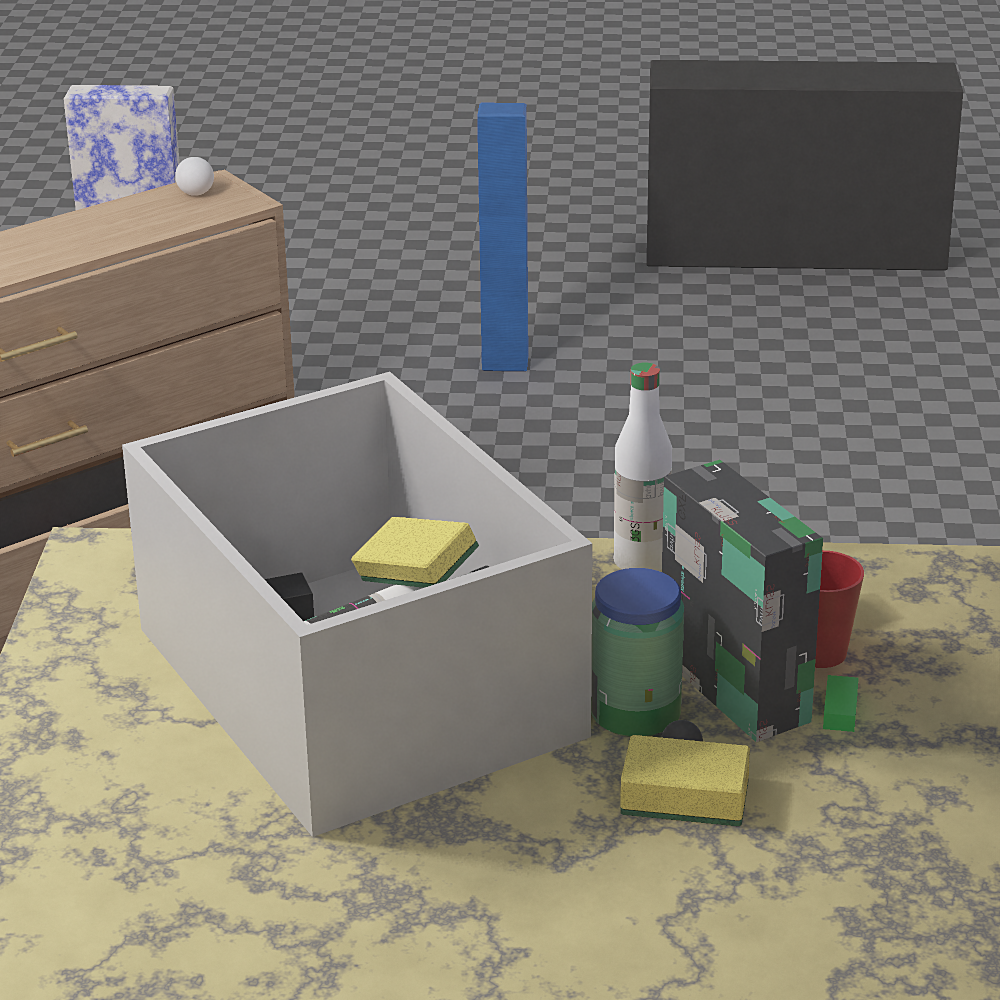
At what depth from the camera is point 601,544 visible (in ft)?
8.824

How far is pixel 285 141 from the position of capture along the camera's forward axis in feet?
19.075

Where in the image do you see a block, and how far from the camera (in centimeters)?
[840,703], 239.5 centimeters

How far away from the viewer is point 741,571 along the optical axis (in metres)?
2.311

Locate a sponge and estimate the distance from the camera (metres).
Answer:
(415,552), 2.333 metres

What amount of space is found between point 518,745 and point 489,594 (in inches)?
7.18

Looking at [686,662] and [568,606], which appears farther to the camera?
[686,662]

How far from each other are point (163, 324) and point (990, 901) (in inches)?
69.79

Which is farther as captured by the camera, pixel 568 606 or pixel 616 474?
pixel 616 474

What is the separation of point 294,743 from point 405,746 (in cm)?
10.5

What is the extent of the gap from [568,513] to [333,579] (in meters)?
1.726

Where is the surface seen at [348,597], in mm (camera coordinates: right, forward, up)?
(-160, 2599, -103)

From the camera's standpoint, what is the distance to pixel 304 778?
223.3 centimetres

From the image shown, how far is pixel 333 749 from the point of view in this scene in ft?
7.291

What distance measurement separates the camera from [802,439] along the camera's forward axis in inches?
178.99

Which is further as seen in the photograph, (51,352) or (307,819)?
(51,352)

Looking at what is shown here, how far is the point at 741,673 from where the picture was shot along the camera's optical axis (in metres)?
2.362

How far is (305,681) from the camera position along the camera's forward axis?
85.44 inches

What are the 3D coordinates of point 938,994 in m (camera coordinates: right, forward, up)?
(0.367, 2.065, -0.414)
